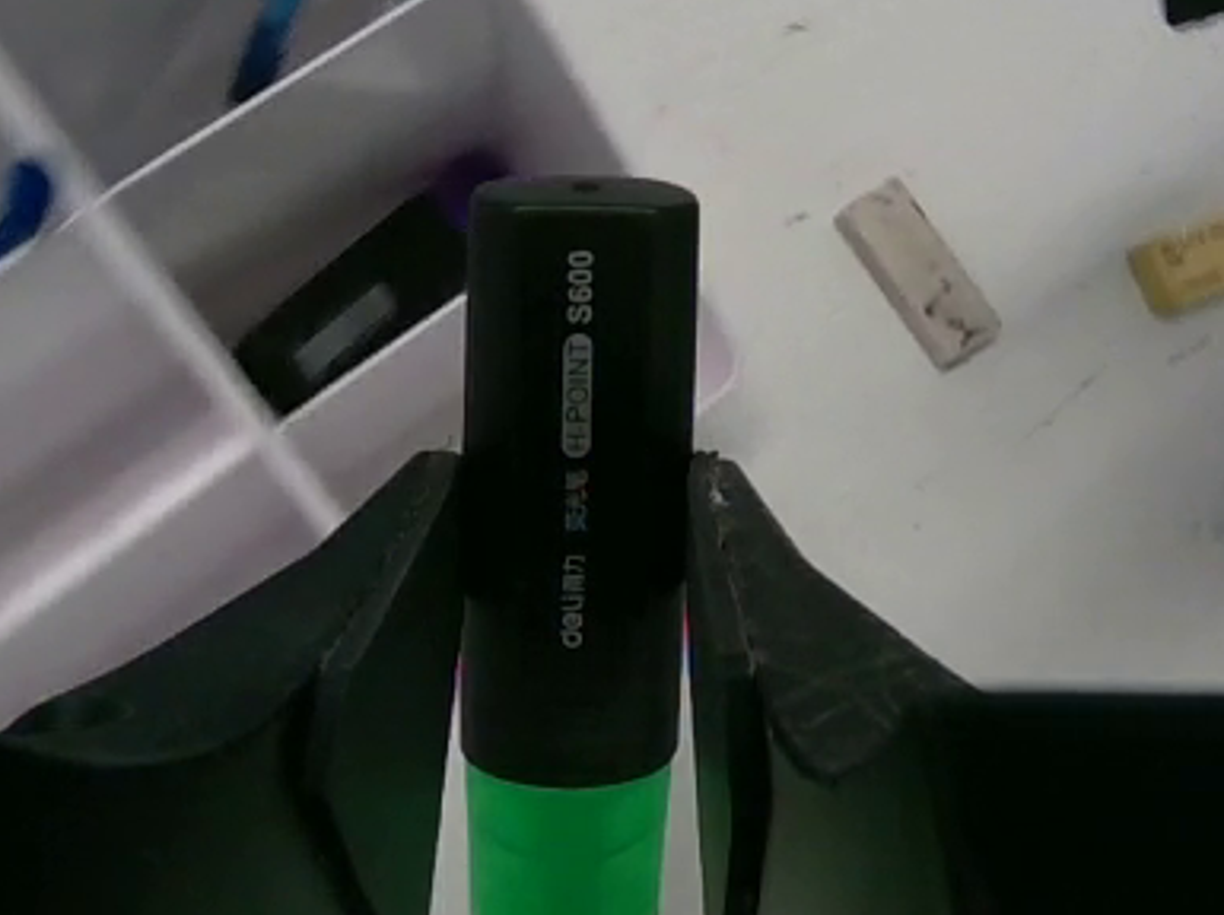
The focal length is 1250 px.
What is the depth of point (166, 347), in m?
0.306
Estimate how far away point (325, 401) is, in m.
0.251
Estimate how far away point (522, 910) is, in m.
0.154
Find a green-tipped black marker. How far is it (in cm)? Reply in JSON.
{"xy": [577, 436], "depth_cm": 13.2}
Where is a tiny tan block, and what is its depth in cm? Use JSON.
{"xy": [882, 223], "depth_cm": 36.1}
